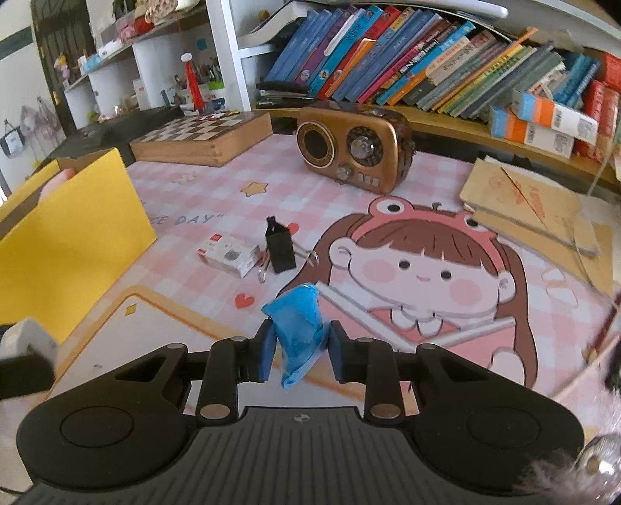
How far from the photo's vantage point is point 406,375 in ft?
0.274

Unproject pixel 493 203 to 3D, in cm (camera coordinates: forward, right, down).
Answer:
(26.6, 21.5, -6.1)

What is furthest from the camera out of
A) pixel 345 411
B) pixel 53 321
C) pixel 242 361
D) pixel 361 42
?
pixel 361 42

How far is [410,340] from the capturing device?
0.183 m

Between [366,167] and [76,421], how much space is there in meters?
0.312

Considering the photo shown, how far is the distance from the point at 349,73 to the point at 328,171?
10.17 inches

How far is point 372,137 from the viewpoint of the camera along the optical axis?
0.887ft

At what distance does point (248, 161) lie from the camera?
0.426 m

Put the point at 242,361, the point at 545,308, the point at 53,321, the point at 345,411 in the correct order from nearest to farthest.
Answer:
the point at 345,411
the point at 242,361
the point at 545,308
the point at 53,321

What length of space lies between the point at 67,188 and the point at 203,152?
0.846 ft

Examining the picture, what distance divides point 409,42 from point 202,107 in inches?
18.17

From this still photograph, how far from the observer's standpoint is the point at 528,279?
0.651 ft

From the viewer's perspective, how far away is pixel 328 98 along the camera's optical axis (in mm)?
496

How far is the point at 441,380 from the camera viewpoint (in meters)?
0.066

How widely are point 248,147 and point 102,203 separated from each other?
0.952ft

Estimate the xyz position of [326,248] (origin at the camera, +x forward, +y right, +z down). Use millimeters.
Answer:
(260, 24, -9)

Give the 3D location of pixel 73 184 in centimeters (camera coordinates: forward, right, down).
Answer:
(19.8, -20.4, -6.7)

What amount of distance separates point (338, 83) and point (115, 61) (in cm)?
95.5

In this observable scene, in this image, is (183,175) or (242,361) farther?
(183,175)

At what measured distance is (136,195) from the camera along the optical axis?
0.876 ft

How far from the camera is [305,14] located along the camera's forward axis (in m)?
0.391

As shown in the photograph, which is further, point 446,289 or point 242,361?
point 446,289

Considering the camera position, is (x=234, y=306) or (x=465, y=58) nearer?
(x=234, y=306)
